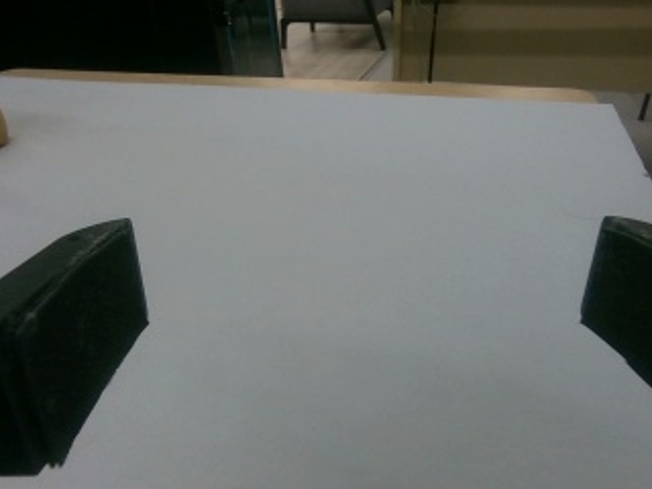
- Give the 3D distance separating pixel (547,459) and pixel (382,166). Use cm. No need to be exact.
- 21 cm.
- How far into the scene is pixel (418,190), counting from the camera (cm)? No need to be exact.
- 27 cm.
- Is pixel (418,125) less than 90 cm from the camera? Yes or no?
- Yes.
